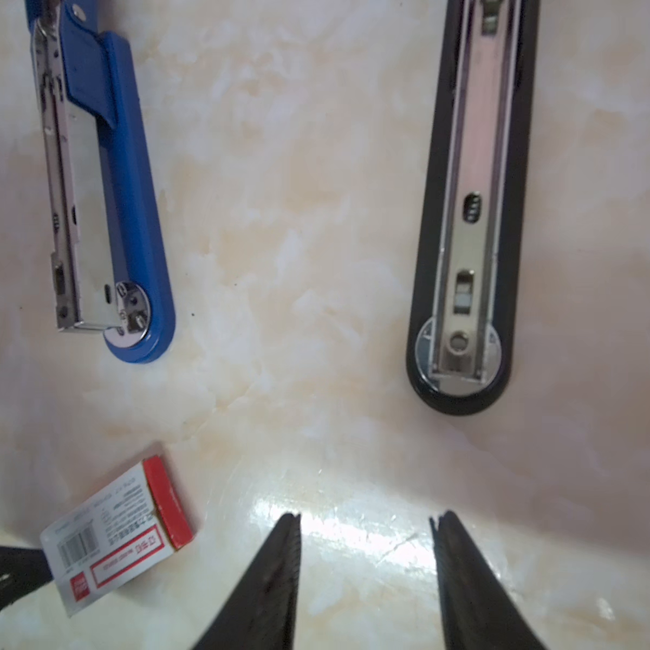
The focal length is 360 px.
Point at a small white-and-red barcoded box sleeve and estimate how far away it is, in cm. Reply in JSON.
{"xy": [128, 526], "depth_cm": 16.3}
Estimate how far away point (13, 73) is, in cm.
20.8
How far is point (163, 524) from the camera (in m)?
0.16
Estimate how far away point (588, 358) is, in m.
0.12
